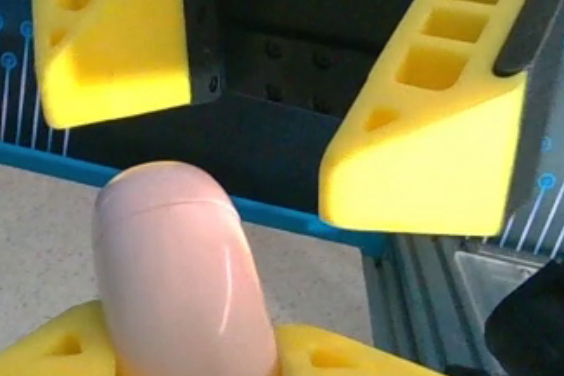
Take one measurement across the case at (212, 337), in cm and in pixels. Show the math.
Actual size ≈ 1.9 cm
Edges: (116, 355), (274, 327)
Apparent size = √((274 − 116)² + (355 − 327)²) = 160 px
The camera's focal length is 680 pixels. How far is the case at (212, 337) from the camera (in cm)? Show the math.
Depth = focal length × actual size / apparent size = 680 × 1.9 / 160 = 8.1 cm
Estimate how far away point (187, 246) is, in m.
0.079
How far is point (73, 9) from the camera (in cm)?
17.2
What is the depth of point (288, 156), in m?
0.712
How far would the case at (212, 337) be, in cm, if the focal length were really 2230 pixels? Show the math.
Depth = focal length × actual size / apparent size = 2230 × 1.9 / 160 = 26.5 cm
